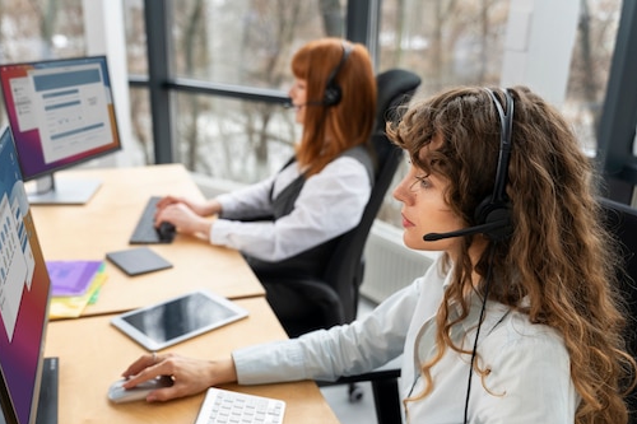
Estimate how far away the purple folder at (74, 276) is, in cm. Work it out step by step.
Opposite edges: (46, 264), (103, 263)
Actual size ~ 13.9 cm
Size in pixels = sqrt((103 - 46)**2 + (264 - 263)**2) = 57 px
Focal length ~ 630 px
Distance = focal length * actual size / size in pixels = 630 * 13.9 / 57 = 153.6 cm
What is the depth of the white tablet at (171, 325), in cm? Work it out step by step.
Opposite edges: (111, 322), (247, 314)
Actual size ~ 29.6 cm
Size in pixels = sqrt((247 - 111)**2 + (322 - 314)**2) = 136 px
Distance = focal length * actual size / size in pixels = 630 * 29.6 / 136 = 137.1 cm
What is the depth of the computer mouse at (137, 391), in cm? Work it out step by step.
Opposite edges: (108, 389), (173, 384)
Actual size ~ 11.2 cm
Size in pixels = sqrt((173 - 108)**2 + (389 - 384)**2) = 65 px
Distance = focal length * actual size / size in pixels = 630 * 11.2 / 65 = 108.6 cm
